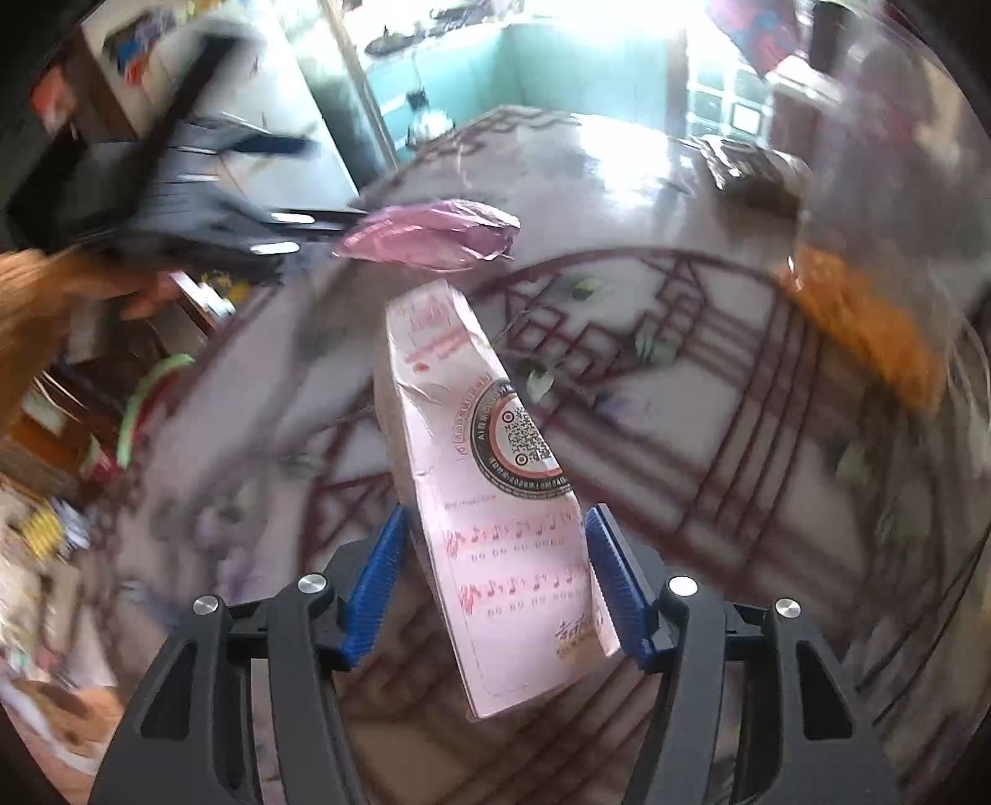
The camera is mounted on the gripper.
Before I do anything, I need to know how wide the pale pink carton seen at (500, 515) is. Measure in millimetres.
The pale pink carton seen at (500, 515): about 47 millimetres.
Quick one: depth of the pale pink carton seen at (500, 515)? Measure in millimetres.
That's 112 millimetres.
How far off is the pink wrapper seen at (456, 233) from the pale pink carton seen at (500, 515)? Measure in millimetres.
The distance is about 207 millimetres.
